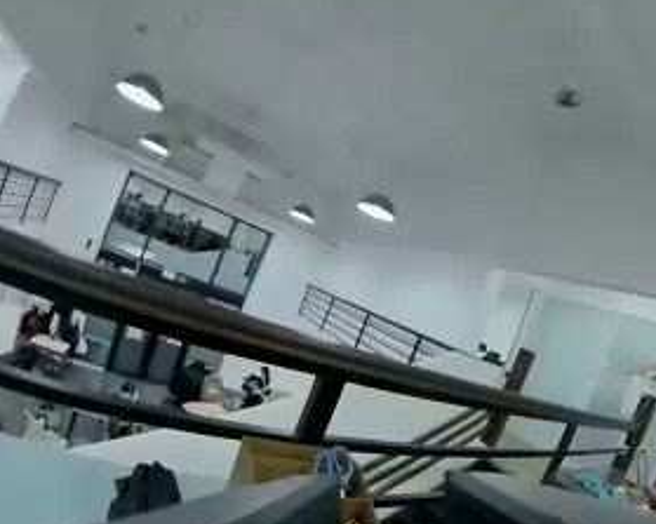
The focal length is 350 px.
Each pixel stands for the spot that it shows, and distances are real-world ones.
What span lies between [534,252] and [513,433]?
2493 mm

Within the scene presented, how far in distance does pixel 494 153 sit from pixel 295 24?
2.871 metres

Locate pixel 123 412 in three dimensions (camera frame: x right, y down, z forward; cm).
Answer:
(-38.0, 26.0, 58.9)

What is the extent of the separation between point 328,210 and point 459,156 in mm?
3344

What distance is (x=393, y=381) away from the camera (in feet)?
2.628

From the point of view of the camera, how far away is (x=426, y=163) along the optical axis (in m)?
5.279

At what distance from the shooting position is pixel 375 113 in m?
4.677

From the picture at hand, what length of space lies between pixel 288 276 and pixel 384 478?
5479 millimetres

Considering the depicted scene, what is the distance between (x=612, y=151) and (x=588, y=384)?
323.6 cm

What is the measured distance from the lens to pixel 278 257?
25.240 feet

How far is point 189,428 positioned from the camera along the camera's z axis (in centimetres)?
64.4

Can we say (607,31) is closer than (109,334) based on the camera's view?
Yes

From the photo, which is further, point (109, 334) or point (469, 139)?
point (109, 334)

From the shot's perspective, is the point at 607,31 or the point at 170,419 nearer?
the point at 170,419

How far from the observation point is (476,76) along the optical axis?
10.537 ft

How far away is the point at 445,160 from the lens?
498.5cm

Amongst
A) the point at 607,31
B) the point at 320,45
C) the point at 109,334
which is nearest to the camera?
the point at 607,31

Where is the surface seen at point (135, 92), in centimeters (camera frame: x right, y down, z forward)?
(-199.0, -172.0, 340.5)

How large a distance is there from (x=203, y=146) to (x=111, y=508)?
655.8cm

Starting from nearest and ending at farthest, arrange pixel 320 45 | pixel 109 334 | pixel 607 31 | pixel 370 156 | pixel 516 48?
pixel 607 31 < pixel 516 48 < pixel 320 45 < pixel 370 156 < pixel 109 334

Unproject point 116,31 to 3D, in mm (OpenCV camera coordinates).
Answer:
(-2876, -3037, 4149)

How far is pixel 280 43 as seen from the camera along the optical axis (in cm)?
396.6

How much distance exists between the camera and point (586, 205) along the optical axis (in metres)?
3.188
